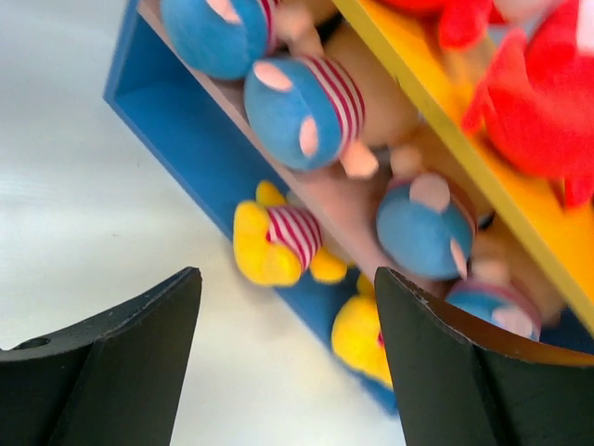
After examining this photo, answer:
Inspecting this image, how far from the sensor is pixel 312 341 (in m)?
0.433

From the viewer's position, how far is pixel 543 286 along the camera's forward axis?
0.314 m

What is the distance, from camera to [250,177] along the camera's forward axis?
459 mm

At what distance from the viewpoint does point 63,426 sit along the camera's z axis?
63mm

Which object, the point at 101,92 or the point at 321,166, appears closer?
the point at 321,166

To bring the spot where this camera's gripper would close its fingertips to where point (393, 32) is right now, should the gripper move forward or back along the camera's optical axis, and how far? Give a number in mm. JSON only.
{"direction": "forward", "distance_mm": 74}

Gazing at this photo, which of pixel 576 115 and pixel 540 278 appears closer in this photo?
pixel 576 115

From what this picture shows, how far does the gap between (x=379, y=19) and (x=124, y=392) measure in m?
0.230

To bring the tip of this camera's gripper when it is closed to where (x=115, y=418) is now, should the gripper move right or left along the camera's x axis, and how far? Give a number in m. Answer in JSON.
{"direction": "left", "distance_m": 0.036}

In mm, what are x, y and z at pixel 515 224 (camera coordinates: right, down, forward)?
(144, -1, 238)

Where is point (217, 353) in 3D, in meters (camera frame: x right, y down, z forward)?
(-0.079, 0.127, 0.362)

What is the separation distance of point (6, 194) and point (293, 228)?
258 millimetres

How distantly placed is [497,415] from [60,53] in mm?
490

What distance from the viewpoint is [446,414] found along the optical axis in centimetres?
8.2

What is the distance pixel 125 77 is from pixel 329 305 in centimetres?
34.5

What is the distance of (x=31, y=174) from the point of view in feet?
1.074

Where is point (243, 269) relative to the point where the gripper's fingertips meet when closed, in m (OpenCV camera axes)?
(-0.051, 0.025, 0.226)

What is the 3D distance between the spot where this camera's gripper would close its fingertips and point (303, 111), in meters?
0.151

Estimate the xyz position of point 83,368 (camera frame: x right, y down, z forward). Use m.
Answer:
(-0.039, 0.026, 0.066)

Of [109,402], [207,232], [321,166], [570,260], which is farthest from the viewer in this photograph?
[207,232]

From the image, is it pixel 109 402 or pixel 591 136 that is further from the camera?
pixel 591 136

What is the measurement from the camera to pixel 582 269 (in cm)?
24.9

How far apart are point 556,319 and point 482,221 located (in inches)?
4.90

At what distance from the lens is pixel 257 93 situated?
0.266 m

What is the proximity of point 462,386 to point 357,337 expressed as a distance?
1.119 ft

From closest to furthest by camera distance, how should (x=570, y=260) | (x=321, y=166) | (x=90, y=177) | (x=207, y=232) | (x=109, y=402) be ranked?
(x=109, y=402)
(x=570, y=260)
(x=321, y=166)
(x=90, y=177)
(x=207, y=232)

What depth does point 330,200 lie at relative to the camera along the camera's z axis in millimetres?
331
